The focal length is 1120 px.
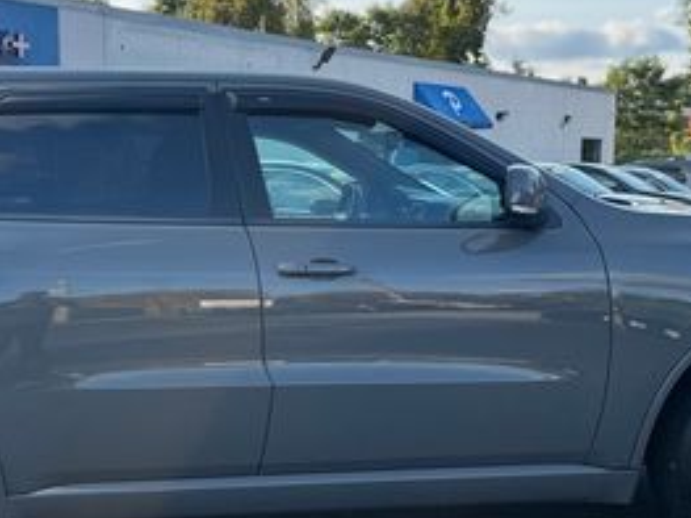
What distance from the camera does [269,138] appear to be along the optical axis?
383cm

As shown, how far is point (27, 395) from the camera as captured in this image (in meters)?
3.43

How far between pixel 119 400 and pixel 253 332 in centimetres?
48

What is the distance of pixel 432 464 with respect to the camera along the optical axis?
383cm

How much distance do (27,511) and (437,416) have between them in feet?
4.54

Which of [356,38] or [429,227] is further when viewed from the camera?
[356,38]

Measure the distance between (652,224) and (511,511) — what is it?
1.45 metres

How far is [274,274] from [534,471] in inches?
45.2

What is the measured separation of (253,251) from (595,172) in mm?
13998

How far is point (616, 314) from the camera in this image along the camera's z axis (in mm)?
3924

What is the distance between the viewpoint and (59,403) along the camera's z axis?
3458 mm

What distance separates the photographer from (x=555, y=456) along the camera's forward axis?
3950mm

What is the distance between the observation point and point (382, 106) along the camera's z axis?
12.9ft

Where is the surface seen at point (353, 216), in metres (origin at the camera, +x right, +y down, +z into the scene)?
(0.02, -0.14, 3.81)

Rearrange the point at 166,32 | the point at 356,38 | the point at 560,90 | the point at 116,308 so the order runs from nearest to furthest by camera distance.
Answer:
the point at 116,308, the point at 166,32, the point at 560,90, the point at 356,38

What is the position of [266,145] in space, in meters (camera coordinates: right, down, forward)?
(-0.27, -0.38, 3.82)

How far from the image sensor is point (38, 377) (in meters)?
3.43

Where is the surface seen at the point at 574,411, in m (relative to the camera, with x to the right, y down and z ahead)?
(0.76, 0.52, 3.92)

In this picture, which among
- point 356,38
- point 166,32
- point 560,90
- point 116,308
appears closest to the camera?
point 116,308

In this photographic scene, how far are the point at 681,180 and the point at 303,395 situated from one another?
70.1 ft

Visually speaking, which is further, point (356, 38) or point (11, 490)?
point (356, 38)

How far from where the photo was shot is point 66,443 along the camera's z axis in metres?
3.49

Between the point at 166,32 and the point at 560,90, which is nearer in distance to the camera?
the point at 166,32
